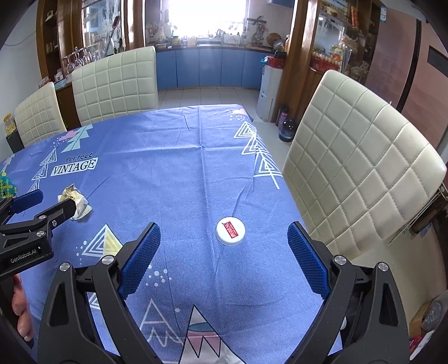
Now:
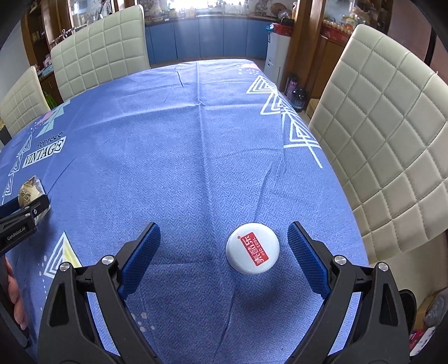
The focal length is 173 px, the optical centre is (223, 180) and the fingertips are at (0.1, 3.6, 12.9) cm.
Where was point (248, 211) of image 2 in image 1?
[228, 212]
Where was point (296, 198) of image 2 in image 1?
[258, 206]
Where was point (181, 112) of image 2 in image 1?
[189, 151]
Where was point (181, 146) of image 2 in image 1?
[190, 174]
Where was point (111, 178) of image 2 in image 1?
[145, 192]
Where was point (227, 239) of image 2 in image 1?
[216, 225]
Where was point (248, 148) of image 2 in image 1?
[231, 177]
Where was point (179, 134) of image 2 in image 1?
[188, 167]
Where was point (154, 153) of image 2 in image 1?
[173, 178]
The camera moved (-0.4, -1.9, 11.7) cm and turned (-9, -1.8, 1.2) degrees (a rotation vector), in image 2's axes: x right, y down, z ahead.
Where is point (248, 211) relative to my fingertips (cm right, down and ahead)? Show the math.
In image 1: (228, 212)
Lens distortion: small
With the camera's turn undone = (228, 212) rotated by (9, 1.8, -1.2) degrees = (234, 184)
Shift in y = 184 − 211 = -27 px
Pixels from centre = 184 − 180 = 4 px
Depth = (focal length × move down − pixels from centre × move ahead) ÷ shift = (173 × (-1.9) − 4 × 11.7) ÷ (-27) = (-328.7 − 46.8) ÷ (-27) = -375.5 ÷ (-27) = 13.9 cm
Right of the camera = (x − centre x) × depth ÷ focal length = (248 − 223) × 13.9 ÷ 173 = 2.0 cm
Down from the camera = (y − centre y) × depth ÷ focal length = (211 − 180) × 13.9 ÷ 173 = 2.5 cm
From the fingertips = (right, down, depth) − fingertips = (2.0, 2.5, 13.9) − (0.1, 3.6, 12.9) = (1.9, -1.1, 1.0) cm
Would the fingertips close on that exact spot? maybe
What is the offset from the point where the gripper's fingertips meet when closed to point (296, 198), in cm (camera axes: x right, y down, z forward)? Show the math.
In image 1: (258, 206)
Lens distortion: too large to triangulate
Depth by eye ≈ 15.0 cm
Right of the camera ≈ 6.8 cm
Down from the camera ≈ 1.7 cm
From the fingertips = (right, down, depth) − fingertips = (6.8, 1.7, 15.0) − (0.1, 3.6, 12.9) = (6.7, -1.9, 2.1) cm
Would the fingertips close on that exact spot? no
